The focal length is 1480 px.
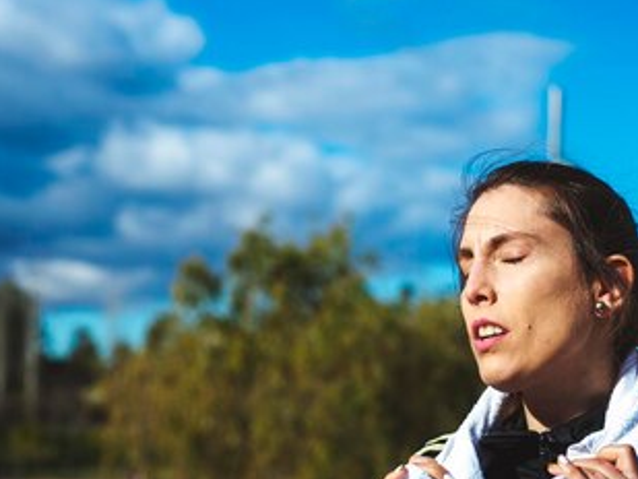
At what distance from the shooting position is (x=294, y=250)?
1266 centimetres

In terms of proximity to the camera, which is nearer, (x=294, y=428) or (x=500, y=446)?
(x=500, y=446)

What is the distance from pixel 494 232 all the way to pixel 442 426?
9495mm

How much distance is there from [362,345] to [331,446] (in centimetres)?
82

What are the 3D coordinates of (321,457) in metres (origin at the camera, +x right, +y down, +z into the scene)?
(0.01, 1.58, 10.73)

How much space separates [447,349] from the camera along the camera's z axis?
1133 cm

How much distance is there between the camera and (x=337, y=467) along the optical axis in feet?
35.4

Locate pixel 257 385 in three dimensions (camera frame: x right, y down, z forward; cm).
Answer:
(-48, 112, 1147)

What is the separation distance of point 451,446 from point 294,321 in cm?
1046

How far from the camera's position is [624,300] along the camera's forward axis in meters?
1.85

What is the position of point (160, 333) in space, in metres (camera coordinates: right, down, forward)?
(-1.33, 0.79, 12.59)

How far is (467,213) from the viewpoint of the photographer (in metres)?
1.92

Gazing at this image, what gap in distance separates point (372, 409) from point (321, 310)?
1.35m

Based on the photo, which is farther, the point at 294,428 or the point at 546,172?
the point at 294,428

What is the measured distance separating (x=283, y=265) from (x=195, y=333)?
1023mm

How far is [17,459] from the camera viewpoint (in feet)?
188

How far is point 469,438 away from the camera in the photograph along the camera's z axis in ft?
6.08

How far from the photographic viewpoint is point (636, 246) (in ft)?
6.20

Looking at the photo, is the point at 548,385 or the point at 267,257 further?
the point at 267,257

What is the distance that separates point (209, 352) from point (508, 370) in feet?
32.9

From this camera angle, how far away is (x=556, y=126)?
336 cm
